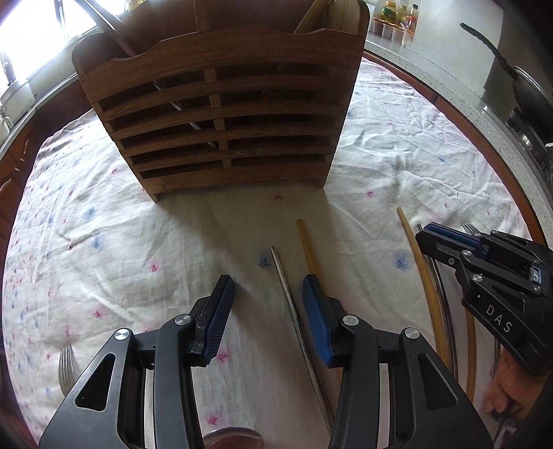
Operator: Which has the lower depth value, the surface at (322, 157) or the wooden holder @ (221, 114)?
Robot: The nearer one is the wooden holder @ (221, 114).
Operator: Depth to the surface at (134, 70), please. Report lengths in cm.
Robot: It's about 6.7 centimetres away.
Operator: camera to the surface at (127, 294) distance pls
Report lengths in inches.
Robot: Its depth is about 4.7 inches.
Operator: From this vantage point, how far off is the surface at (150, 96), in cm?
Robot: I'd say 8.3 centimetres.
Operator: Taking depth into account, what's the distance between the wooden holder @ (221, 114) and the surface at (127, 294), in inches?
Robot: Roughly 5.1 inches in a straight line.
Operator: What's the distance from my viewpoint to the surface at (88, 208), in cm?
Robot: 15.5 centimetres, roughly.
